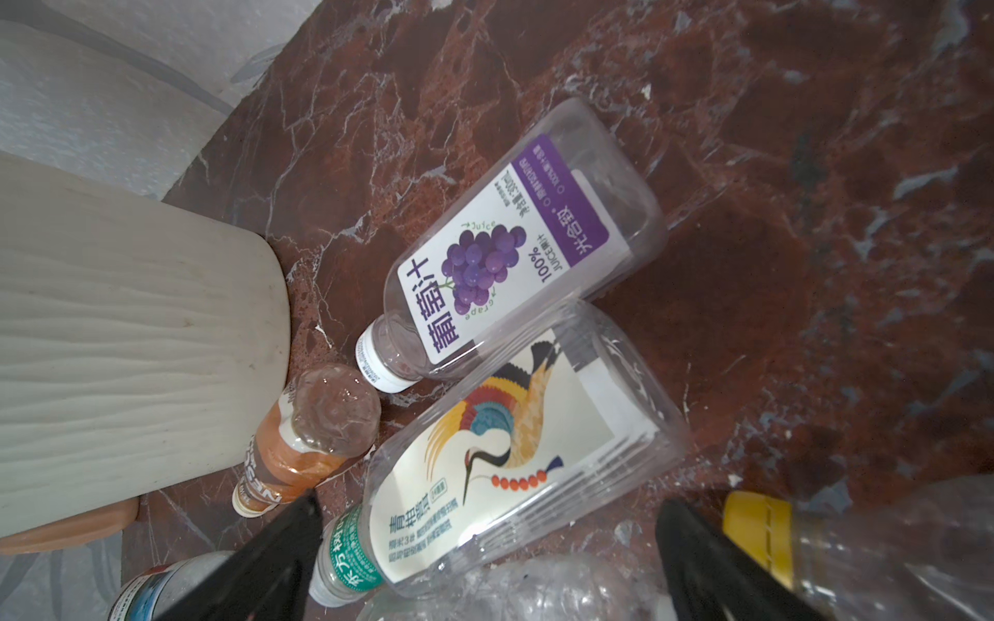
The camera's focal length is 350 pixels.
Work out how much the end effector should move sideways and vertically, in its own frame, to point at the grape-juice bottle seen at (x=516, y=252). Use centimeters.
Right 1.5cm, up 4.3cm.

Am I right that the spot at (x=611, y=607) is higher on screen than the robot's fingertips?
No.

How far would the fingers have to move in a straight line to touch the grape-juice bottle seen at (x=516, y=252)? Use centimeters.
9.1cm.

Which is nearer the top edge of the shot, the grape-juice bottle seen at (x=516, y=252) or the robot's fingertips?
The grape-juice bottle seen at (x=516, y=252).

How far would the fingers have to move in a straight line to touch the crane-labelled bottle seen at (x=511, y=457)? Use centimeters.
2.3cm.

